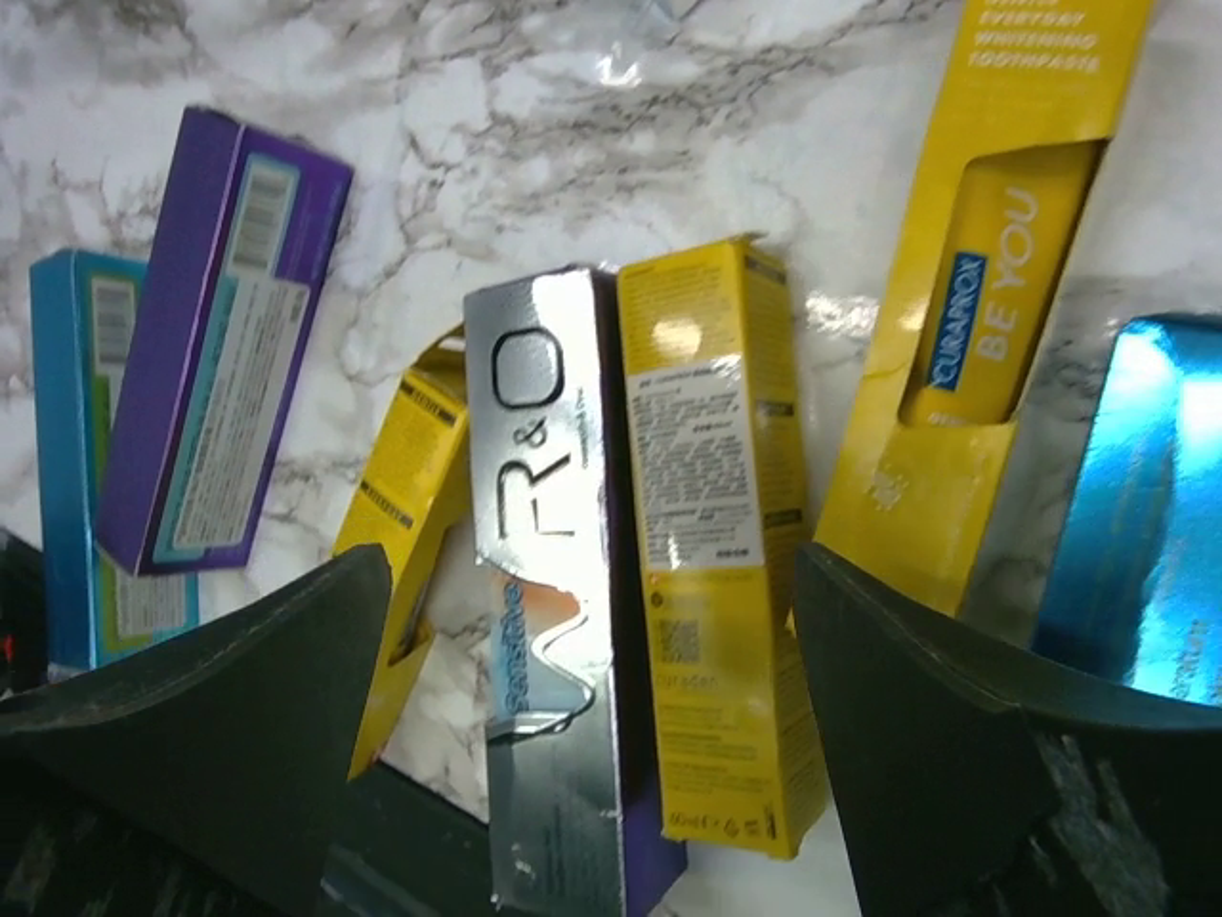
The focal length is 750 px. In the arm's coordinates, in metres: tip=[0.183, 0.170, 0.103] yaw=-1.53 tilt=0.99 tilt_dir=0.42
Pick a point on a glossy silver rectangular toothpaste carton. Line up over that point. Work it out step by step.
Glossy silver rectangular toothpaste carton: at (575, 803)
Spot straight below the gripper: (698, 539)
Gap right in the picture ≈ -0.038 m
Gap up in the picture ≈ -0.077 m
Picture right, in the arm's axes = (cos(yaw), sin(yaw)) = (cos(-1.53), sin(-1.53)) = (0.041, -0.999)
Picture up, in the arm's axes = (-sin(yaw), cos(yaw)) = (0.999, 0.041)
Move = gap right × picture right + gap up × picture up = -0.038 × (0.041, -0.999) + (-0.077) × (0.999, 0.041) = (-0.078, 0.035) m
New position = tip + move = (0.183, 0.170) + (-0.078, 0.035) = (0.105, 0.205) m
Length of the move = √((-0.078)² + 0.035²) = 0.085 m
Already lined up (within 0.02 m)? 0.085 ≥ 0.02, so no
